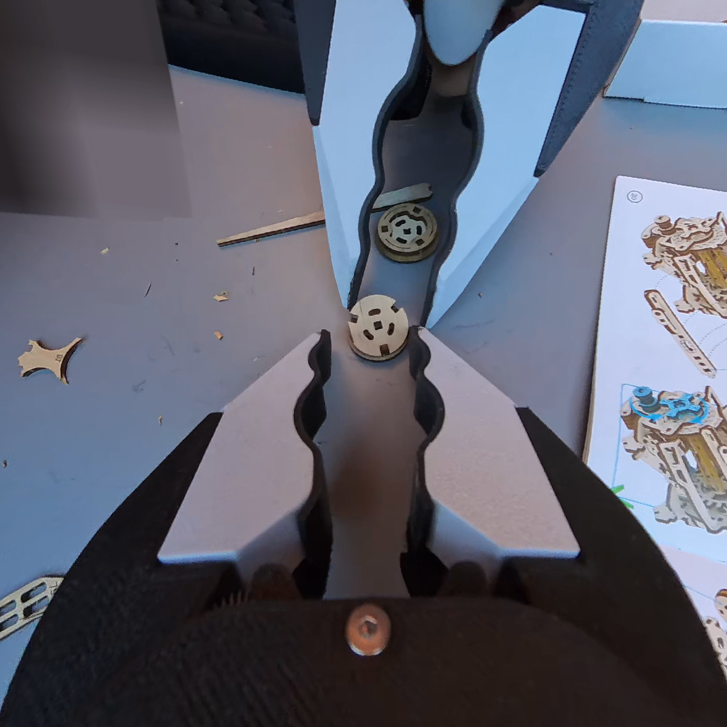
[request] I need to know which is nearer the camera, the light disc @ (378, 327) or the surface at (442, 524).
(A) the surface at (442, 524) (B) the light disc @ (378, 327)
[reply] (A) the surface at (442, 524)
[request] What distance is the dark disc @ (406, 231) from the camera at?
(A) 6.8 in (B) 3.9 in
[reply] (A) 6.8 in
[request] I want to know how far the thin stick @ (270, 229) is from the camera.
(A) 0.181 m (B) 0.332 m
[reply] (A) 0.181 m
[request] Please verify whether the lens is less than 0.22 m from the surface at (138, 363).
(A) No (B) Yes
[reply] (B) Yes
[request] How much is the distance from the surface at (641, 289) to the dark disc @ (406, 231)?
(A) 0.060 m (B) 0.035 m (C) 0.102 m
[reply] (C) 0.102 m
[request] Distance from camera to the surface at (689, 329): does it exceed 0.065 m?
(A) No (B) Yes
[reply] (B) Yes
